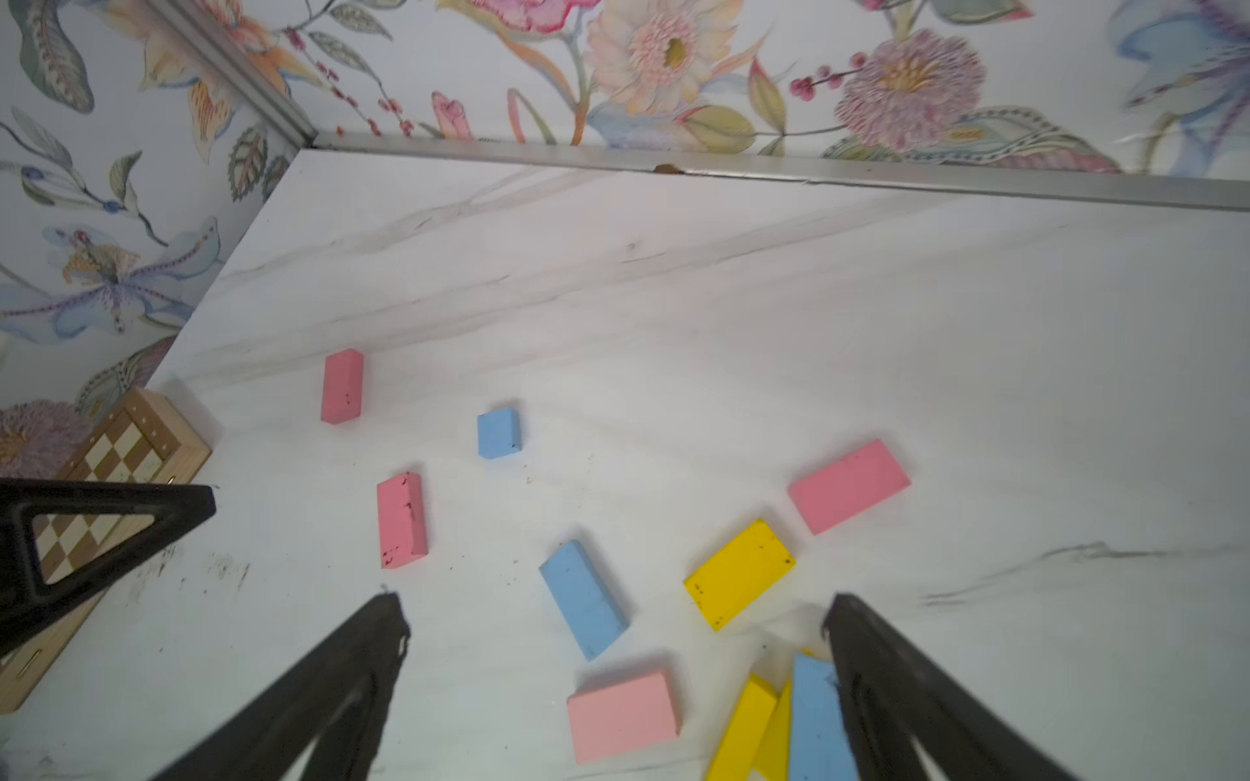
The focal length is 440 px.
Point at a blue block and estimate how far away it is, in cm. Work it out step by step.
Location: (596, 622)
Endpoints: (561, 611), (604, 587)
Size in the image = sqrt((604 - 561)^2 + (611 - 587)^2) = 49 px
Actual size: about 3.1 cm
Distance = focal length * actual size / size in the image = 440 * 3.1 / 49 = 27.8 cm
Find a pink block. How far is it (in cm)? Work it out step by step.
Location: (866, 478)
Endpoints: (799, 512), (896, 461)
Size in the image = sqrt((896 - 799)^2 + (512 - 461)^2) = 110 px
Actual size: about 6.2 cm
Distance = focal length * actual size / size in the image = 440 * 6.2 / 110 = 24.8 cm
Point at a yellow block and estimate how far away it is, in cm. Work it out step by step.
Location: (749, 565)
Endpoints: (698, 608), (779, 539)
Size in the image = sqrt((779 - 698)^2 + (608 - 539)^2) = 106 px
Actual size: about 6.0 cm
Distance = focal length * actual size / size in the image = 440 * 6.0 / 106 = 24.9 cm
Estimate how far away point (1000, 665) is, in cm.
22.4
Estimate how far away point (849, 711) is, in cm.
8.7
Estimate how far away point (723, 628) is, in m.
0.26
